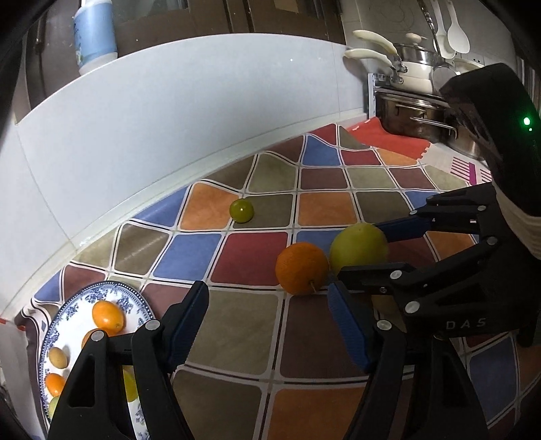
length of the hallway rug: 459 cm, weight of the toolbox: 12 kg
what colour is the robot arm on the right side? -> black
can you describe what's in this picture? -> black gripper fingers reach over a tiled kitchen counter with some round fruit on it, a plate of fruit on the left, another black robot arm on the right, and pots and utensils in the back.
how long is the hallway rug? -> 459 cm
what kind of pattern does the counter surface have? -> it has a grid of multicoloured tiles in shades like brown, orange, dark red, blue and olive, with light lines between them.
Distance of the orange @ 301,268 from the lens (inches)? -> Along the camera's viewing axis, the orange @ 301,268 is 5.6 in out.
